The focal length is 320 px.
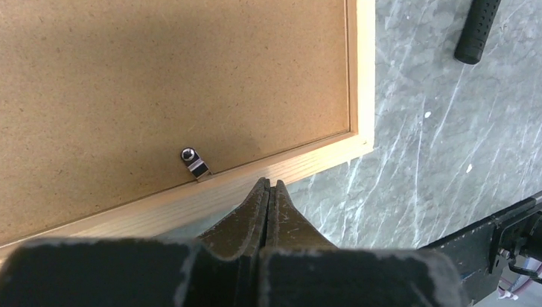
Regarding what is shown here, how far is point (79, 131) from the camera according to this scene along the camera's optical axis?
126 mm

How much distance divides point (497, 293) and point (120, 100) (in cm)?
55.7

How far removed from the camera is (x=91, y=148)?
0.13 meters

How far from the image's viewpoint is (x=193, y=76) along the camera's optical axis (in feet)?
0.47

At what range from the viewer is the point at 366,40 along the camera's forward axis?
7.00 inches

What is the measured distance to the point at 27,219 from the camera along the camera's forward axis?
0.412ft

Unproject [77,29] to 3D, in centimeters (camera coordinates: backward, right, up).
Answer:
(-11.8, -7.0, 4.5)

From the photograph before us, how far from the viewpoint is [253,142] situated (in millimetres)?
167

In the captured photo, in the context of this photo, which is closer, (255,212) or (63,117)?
(255,212)

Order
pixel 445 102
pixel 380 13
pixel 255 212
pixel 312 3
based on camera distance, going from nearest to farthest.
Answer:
pixel 255 212 → pixel 312 3 → pixel 380 13 → pixel 445 102

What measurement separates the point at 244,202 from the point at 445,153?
24.4cm

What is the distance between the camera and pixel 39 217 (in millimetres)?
127

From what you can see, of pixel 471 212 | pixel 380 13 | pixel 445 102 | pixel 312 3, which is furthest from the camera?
pixel 471 212

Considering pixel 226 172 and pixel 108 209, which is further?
pixel 226 172

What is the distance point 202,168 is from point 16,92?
7.4 cm

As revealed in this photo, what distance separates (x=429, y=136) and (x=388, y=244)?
100 millimetres

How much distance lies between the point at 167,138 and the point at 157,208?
0.101 ft

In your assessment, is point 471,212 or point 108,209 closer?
point 108,209

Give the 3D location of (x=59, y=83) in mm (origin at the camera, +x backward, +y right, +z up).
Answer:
(-119, -77, 26)

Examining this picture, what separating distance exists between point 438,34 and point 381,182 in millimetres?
121

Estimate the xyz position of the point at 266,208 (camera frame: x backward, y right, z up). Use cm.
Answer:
(-10.6, -0.1, -1.8)

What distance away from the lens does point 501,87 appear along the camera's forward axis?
30.8cm

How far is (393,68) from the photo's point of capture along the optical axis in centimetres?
22.1
